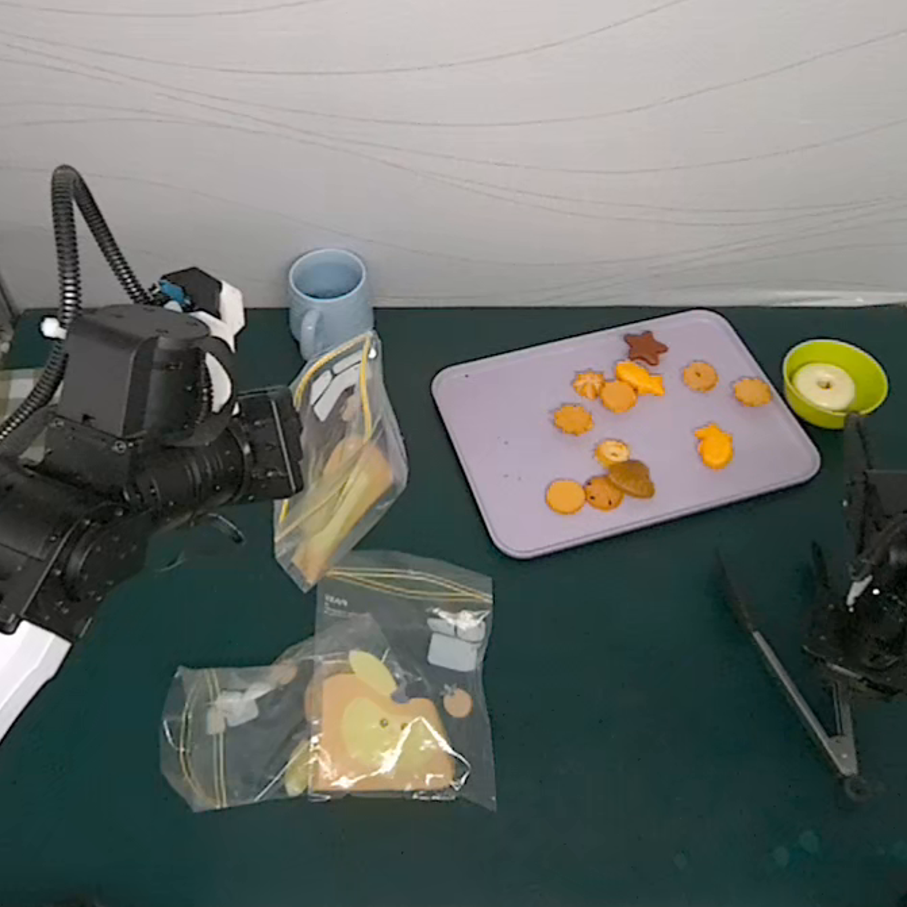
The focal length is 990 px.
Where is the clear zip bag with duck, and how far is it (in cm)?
(341, 715), 86.1 cm
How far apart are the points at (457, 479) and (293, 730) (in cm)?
34.4
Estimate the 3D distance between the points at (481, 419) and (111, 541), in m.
0.700
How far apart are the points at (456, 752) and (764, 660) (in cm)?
30.8
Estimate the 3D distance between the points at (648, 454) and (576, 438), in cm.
8.1
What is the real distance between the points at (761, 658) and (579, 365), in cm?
39.7
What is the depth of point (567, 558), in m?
0.993
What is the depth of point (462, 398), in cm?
114.0
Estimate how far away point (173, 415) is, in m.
0.504
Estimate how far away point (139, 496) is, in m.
0.510
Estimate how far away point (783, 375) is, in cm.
112.1
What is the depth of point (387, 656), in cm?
89.6
